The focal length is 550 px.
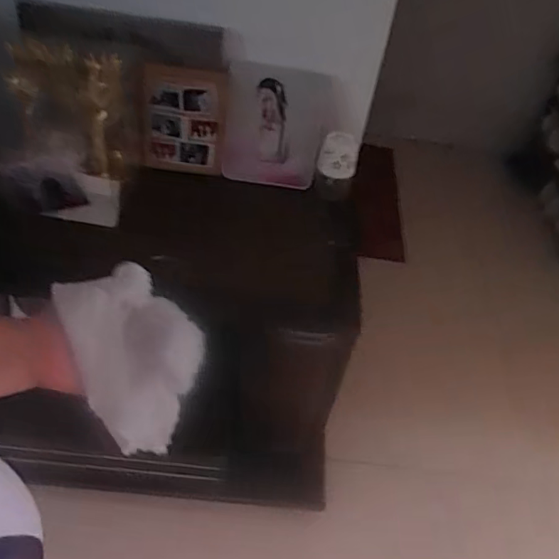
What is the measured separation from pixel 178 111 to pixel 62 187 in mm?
289

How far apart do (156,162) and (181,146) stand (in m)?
0.064

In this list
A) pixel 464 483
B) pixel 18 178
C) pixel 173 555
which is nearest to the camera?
pixel 18 178

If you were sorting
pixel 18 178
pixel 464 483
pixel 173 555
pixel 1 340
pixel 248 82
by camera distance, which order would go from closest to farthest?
pixel 1 340 < pixel 18 178 < pixel 248 82 < pixel 173 555 < pixel 464 483

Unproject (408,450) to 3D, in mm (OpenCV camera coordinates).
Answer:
(347, 460, 1471)

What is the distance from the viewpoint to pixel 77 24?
105.6 cm

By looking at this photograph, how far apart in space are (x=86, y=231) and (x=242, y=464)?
0.611 m

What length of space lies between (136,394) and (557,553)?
1.283 m

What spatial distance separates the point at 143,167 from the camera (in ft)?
3.801

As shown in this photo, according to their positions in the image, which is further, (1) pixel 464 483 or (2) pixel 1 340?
(1) pixel 464 483

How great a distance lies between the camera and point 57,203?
3.245 feet

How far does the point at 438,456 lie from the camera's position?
1.460m

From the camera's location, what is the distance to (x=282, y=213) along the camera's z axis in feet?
3.936

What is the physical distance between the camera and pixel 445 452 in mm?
1470

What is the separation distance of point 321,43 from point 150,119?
1.217 feet

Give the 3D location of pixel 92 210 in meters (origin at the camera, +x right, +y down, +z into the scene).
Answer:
(-0.345, -0.126, 1.006)

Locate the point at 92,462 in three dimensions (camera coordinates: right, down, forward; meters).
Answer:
(-0.397, 0.389, 1.162)

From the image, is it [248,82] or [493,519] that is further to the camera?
[493,519]

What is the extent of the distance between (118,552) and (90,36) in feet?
3.627

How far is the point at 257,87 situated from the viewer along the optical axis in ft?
3.606

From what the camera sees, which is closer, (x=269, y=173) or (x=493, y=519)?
(x=269, y=173)

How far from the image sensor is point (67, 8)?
40.23 inches

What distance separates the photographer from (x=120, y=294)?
19.82 inches
